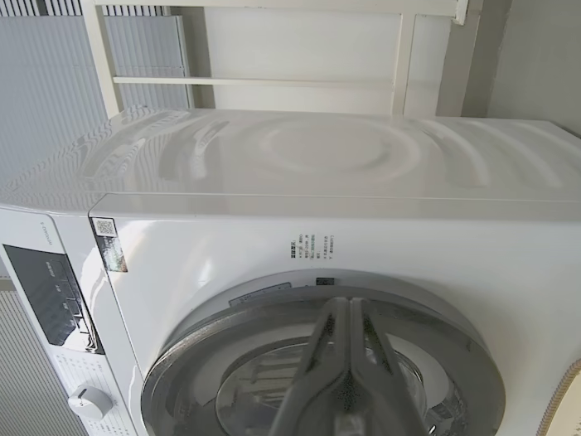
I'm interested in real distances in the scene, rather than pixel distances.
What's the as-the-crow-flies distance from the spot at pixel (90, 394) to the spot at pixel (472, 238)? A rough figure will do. 51 centimetres
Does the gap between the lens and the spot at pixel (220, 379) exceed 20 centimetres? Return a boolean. True
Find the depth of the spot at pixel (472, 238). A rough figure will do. 39 centimetres
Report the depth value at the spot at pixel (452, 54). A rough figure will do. 101 centimetres
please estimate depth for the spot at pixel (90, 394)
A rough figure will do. 54 centimetres
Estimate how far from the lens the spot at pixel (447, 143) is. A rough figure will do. 57 centimetres
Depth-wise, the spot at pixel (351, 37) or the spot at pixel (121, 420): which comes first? The spot at pixel (121, 420)
